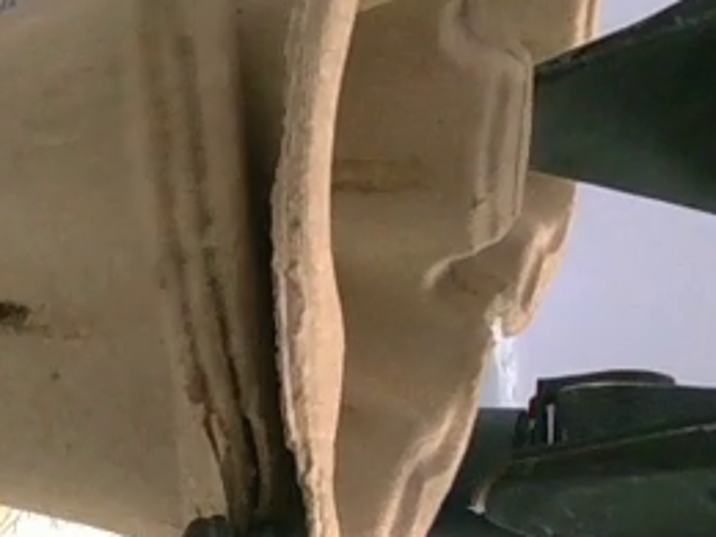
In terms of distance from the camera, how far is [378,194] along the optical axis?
6.46 inches

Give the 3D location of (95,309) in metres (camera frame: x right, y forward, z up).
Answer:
(-0.034, 0.148, -0.005)

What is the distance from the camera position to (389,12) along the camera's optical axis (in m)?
0.158

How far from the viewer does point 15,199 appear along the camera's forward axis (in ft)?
0.478

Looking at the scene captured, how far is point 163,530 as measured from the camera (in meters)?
0.153

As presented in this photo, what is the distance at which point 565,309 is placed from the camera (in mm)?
836

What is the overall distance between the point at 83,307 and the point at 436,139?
5.2 centimetres

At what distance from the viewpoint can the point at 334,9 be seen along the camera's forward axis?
0.128m

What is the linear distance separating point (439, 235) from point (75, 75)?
0.176 feet

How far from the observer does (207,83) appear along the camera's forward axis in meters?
0.131

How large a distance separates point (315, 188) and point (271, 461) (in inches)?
1.32

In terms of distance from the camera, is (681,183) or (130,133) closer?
(130,133)

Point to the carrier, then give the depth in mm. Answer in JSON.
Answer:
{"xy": [81, 229], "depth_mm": 142}

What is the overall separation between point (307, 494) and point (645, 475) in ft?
0.198

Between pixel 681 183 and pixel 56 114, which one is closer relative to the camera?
pixel 56 114

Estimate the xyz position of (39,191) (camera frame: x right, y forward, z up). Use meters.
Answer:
(-0.039, 0.143, 0.009)

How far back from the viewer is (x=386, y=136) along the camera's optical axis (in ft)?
0.531
